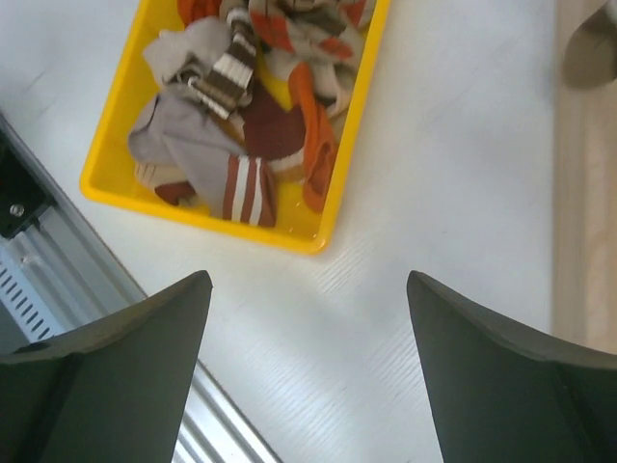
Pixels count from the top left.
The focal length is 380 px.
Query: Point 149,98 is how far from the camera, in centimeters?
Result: about 39.3 centimeters
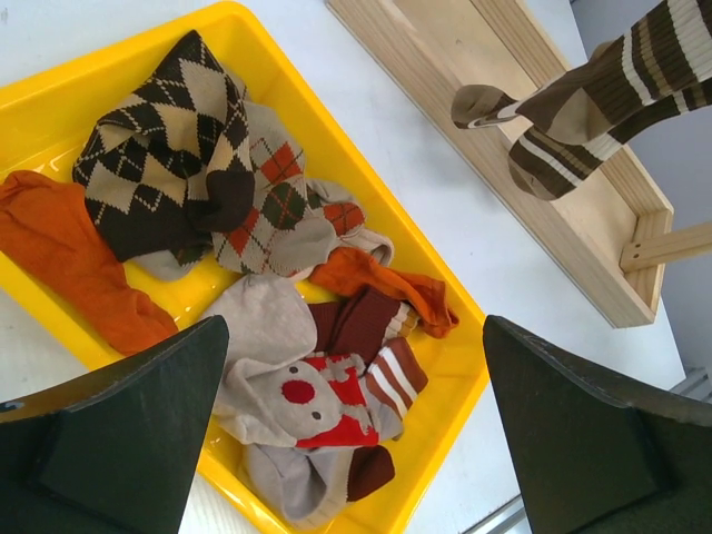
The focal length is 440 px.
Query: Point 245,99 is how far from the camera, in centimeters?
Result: about 36.0 centimeters
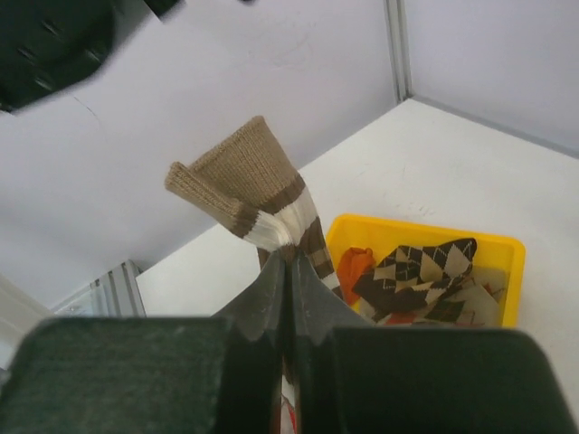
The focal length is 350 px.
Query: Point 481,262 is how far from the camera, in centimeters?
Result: about 45.1 centimeters
